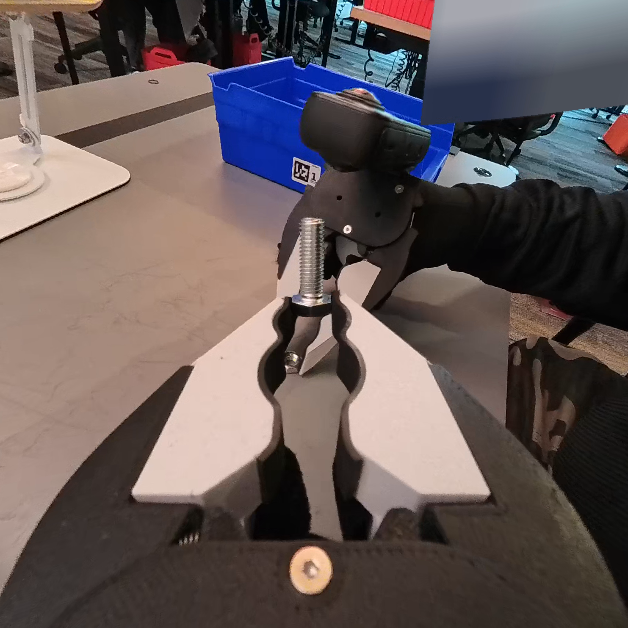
Question: Out of the spot at pixel (307, 380) and the spot at pixel (58, 164), which is closer in?
Answer: the spot at pixel (307, 380)

Question: Now determine: the spot at pixel (250, 404) or the spot at pixel (308, 105), which is farther from the camera?
Answer: the spot at pixel (308, 105)

Question: Tell me how far into the scene the spot at pixel (18, 411) sits, measured from the camera.
Answer: approx. 21.5 centimeters

Question: The spot at pixel (266, 333) from the spot at pixel (307, 380), distance?
Answer: approx. 17.1 centimeters

Question: i need the depth for the spot at pixel (518, 382)
Answer: approx. 31.9 centimeters

Question: Estimate depth: the spot at pixel (266, 333).
Answer: approx. 10.7 centimeters

Question: Give an estimate of the distance between the spot at pixel (518, 382) and the spot at pixel (250, 404).
Answer: approx. 31.9 centimeters

Question: How far do you reckon the spot at pixel (308, 105) is from the spot at pixel (18, 411)?
Answer: approx. 25.2 centimeters

